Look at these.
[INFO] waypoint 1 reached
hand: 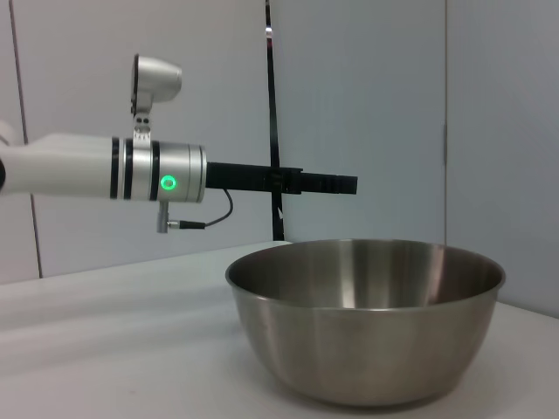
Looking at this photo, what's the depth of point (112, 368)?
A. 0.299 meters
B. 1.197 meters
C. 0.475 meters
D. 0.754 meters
C
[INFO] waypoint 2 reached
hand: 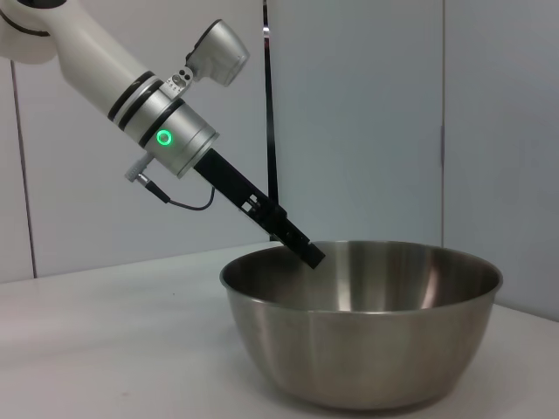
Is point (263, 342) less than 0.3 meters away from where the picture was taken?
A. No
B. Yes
A
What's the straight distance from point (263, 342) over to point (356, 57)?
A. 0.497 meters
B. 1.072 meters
A
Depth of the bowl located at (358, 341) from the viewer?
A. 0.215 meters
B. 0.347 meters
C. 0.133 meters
B
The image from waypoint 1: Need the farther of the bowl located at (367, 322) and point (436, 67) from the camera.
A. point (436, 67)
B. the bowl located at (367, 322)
A
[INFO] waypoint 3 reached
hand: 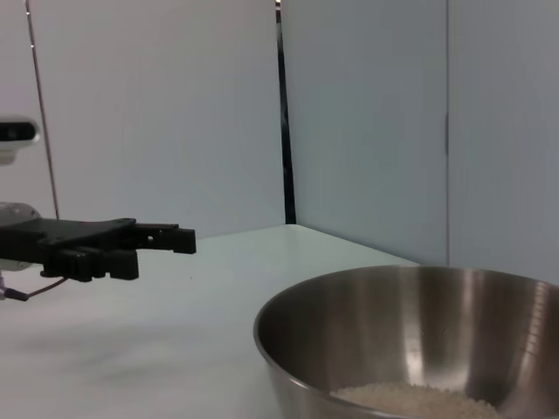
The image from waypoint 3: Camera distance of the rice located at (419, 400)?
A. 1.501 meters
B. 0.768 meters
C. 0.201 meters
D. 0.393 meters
D
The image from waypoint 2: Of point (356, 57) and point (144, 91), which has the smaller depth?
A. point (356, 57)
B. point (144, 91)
B
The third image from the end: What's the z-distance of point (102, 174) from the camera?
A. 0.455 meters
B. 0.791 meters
A
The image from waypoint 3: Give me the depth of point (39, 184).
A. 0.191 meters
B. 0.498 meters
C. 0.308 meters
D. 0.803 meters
D
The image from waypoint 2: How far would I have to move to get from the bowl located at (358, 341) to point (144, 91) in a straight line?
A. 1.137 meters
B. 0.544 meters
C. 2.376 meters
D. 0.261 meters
D
